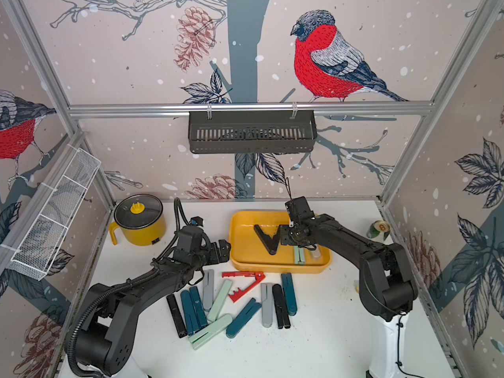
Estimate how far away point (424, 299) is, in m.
0.99
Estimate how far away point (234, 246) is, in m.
1.07
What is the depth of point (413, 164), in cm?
108.9
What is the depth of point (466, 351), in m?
0.84
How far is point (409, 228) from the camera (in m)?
1.10
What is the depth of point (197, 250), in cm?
75.6
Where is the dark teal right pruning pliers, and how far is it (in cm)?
(288, 286), 95.1 cm
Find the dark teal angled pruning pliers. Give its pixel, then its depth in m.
(252, 306), 0.910 m
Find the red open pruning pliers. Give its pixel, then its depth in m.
(239, 294), 0.939 m
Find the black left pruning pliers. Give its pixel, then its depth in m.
(174, 307), 0.900 m
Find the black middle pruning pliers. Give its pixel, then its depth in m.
(282, 317), 0.887 m
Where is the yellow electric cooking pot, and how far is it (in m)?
(139, 217), 1.032 m
